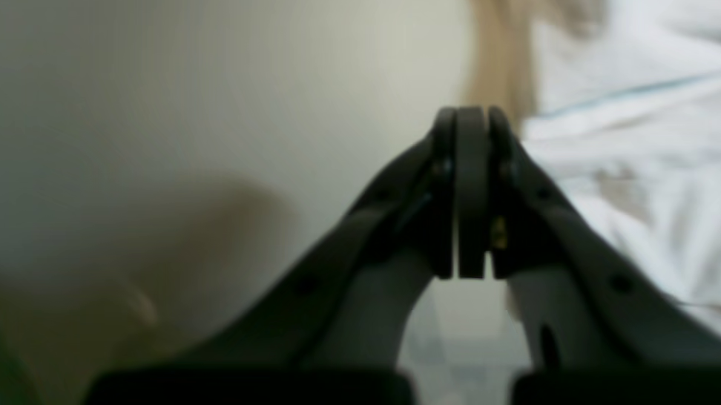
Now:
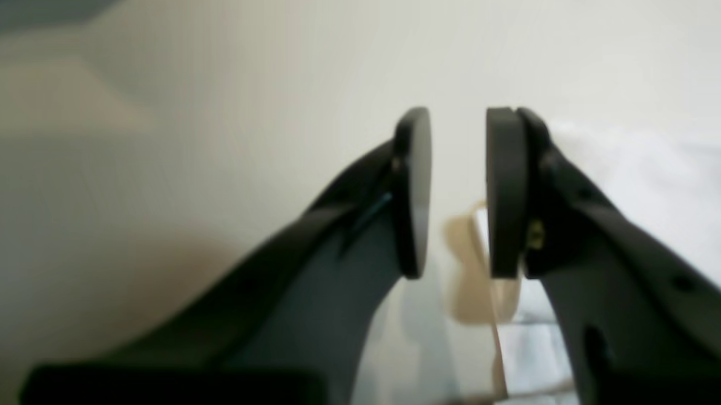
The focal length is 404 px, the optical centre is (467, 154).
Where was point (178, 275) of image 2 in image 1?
[159, 14]
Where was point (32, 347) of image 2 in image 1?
[4, 94]
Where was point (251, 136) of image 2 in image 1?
out of view
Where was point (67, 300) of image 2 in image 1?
[36, 43]
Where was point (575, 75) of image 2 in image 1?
out of view
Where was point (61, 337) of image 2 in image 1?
[35, 83]
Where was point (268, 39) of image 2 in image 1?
out of view
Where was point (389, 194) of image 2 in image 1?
on the gripper
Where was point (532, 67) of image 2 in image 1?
out of view
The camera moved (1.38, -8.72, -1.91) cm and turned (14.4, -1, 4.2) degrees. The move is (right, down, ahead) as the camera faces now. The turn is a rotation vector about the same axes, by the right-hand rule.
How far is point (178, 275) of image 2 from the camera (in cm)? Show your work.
In image 1: (159, 14)
Lens distortion: small
With the camera's turn undone = (159, 14) rotated by (-14.4, 1, -4.2) degrees = (178, 143)
Disparity in y = 143 - 275 = -132 px
Pixels from centre = 143 - 154 = -11 px
Depth = (focal length * move down - pixels from centre * move ahead) / disparity = (404 * (-8.72) - (-11) * (-1.91)) / (-132) = (-3522.88 - 21.01) / (-132) = -3543.89 / (-132) = 26.8 cm
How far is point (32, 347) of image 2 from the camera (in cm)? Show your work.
In image 1: (4, 94)
Lens distortion: too large to triangulate
Estimated depth ≈ 27.0 cm
